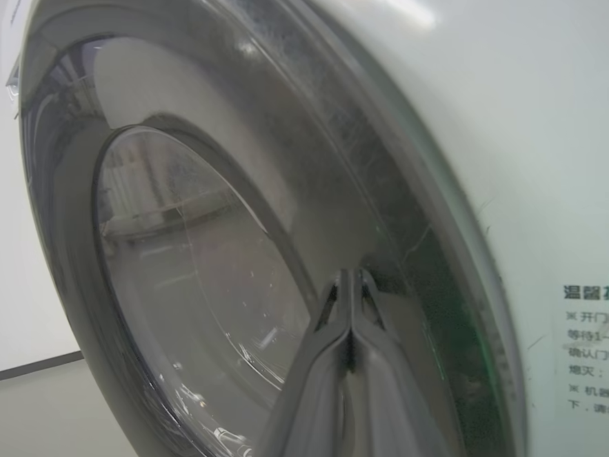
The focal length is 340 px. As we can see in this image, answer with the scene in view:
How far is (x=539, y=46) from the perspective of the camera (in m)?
0.080

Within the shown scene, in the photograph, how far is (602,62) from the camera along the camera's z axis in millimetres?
72

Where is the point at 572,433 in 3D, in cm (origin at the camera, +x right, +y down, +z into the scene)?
(8.4, 6.4, 9.7)

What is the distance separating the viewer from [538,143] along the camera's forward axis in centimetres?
8.7

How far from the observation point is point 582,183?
82mm

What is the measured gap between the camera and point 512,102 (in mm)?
89

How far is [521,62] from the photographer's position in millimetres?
84

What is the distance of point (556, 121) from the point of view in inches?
3.26

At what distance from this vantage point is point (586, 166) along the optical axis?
0.264ft

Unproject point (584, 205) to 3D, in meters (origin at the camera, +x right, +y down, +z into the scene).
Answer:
(0.075, -0.006, 0.083)

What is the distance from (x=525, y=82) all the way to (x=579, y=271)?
0.054 metres

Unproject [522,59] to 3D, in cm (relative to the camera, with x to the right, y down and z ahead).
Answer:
(5.8, -4.6, 8.4)

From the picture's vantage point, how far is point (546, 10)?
7.6cm
